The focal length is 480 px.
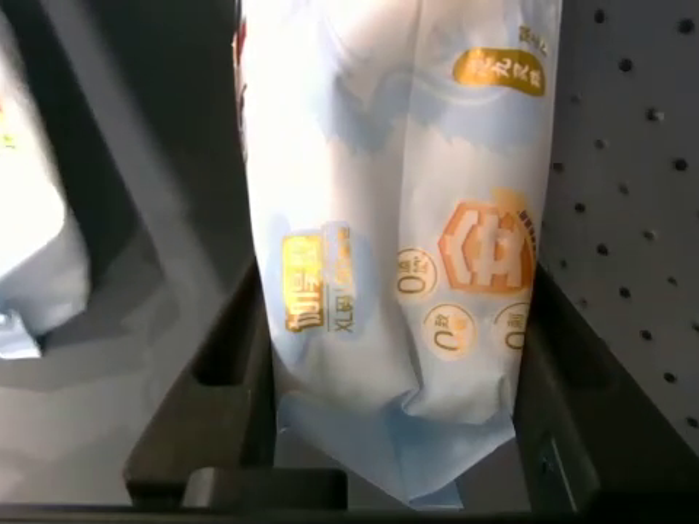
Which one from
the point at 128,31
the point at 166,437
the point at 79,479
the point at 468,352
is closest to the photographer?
the point at 166,437

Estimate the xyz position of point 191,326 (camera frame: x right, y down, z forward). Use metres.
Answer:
(-0.074, 0.031, 0.221)

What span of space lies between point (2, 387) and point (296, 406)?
14.8 cm

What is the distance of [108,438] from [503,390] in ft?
0.539

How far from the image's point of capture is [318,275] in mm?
93

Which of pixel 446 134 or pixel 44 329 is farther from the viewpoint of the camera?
pixel 44 329

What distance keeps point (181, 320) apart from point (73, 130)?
0.104m

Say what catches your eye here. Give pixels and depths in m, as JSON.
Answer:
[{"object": "held tissue pack", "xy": [401, 217], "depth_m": 0.095}]

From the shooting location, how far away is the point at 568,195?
256 mm

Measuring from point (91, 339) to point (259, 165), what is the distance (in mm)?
153

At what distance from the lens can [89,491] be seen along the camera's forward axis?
0.180m

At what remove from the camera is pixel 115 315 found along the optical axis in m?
0.207

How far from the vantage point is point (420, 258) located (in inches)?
3.77

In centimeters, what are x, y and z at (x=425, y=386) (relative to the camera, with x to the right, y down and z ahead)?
(1.6, 2.7, 10.3)

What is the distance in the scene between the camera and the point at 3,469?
17.1 centimetres

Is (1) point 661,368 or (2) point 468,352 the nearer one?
(2) point 468,352

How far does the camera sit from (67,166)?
21.7cm

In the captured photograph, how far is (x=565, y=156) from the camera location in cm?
25.2
